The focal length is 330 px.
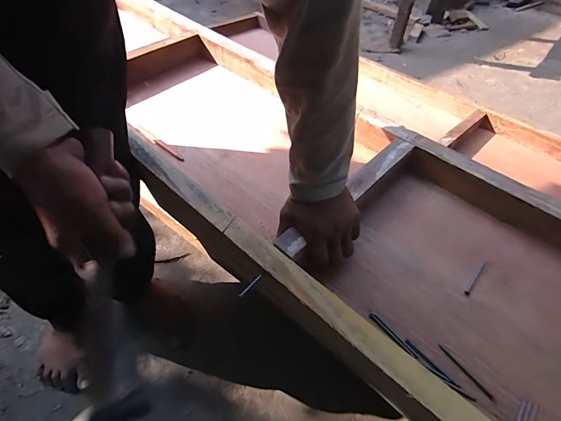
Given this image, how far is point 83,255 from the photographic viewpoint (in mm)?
318

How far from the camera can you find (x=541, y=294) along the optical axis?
1.512 feet

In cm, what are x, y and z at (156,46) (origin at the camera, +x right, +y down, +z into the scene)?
(-30.7, -40.6, 81.1)

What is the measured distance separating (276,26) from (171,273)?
2.349 feet

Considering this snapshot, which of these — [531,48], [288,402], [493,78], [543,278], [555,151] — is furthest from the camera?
[531,48]

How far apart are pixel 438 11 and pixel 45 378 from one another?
8.526 ft

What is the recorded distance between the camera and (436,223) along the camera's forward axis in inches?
21.00

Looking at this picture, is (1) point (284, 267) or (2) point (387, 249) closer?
(1) point (284, 267)

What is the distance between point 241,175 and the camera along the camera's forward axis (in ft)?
1.996

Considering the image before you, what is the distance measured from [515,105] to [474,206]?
56.71 inches

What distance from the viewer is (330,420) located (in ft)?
2.179

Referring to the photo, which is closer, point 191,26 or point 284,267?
point 284,267

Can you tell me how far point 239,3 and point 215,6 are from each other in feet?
0.508

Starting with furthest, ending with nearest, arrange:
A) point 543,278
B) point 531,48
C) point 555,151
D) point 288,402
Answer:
point 531,48 → point 555,151 → point 288,402 → point 543,278

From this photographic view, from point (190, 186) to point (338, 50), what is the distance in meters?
0.311

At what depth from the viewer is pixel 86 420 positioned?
28.9 cm

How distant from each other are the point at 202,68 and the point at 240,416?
31.95 inches

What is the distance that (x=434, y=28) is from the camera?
204.4 cm

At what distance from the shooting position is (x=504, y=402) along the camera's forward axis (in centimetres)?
39.1

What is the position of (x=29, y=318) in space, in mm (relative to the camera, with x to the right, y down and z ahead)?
(-580, 249, 756)

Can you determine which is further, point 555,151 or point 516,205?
point 555,151

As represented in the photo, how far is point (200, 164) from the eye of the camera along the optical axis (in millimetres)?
619

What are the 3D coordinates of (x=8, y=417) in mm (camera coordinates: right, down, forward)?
(-515, 391, 618)
